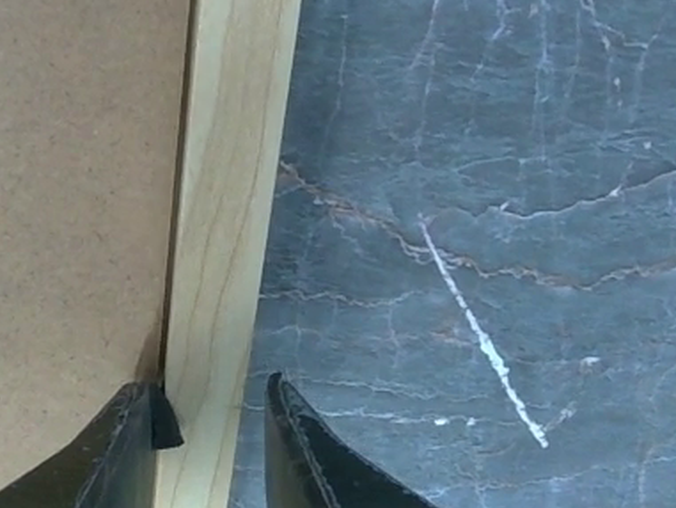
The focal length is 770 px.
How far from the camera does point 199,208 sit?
134 mm

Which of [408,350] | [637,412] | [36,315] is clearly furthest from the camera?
[637,412]

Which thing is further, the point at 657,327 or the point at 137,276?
the point at 657,327

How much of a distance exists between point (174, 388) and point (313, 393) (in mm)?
33

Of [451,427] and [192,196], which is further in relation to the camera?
[451,427]

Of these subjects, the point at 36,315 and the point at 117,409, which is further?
the point at 36,315

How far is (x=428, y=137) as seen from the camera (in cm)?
14.9

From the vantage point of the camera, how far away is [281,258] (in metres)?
0.152

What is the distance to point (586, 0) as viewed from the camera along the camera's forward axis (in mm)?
145

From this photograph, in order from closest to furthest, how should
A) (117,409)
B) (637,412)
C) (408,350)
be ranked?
(117,409) < (408,350) < (637,412)

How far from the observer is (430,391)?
6.82 inches

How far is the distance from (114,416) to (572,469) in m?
0.122

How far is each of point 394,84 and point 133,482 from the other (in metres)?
0.084

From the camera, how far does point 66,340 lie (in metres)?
0.143

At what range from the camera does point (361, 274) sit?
15.8 cm

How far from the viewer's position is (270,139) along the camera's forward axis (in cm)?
13.3

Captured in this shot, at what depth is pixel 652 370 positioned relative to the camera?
18.4cm

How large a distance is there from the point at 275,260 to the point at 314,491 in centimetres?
6.9

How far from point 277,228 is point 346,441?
0.181 feet

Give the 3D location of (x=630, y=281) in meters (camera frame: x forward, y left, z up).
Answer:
(0.172, -0.060, -0.006)

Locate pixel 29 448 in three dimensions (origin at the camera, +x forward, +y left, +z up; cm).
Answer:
(15.1, 6.5, -4.1)

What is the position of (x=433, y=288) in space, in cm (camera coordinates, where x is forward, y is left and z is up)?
(16.3, -1.9, -0.7)
